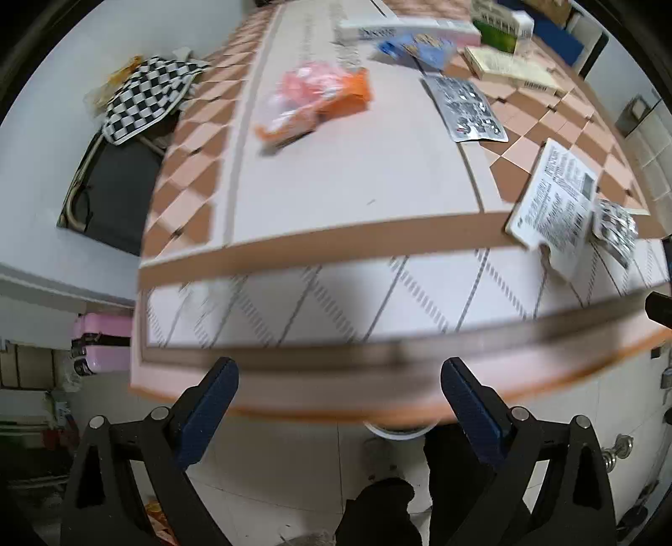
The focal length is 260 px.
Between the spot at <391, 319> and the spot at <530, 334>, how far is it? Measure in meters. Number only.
0.109
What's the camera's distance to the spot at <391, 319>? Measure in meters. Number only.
0.174
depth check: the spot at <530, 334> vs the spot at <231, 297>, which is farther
spot at <231, 297>
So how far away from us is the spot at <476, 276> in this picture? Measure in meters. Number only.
0.166
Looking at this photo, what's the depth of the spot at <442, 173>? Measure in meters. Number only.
0.185
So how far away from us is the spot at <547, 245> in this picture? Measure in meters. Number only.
0.156
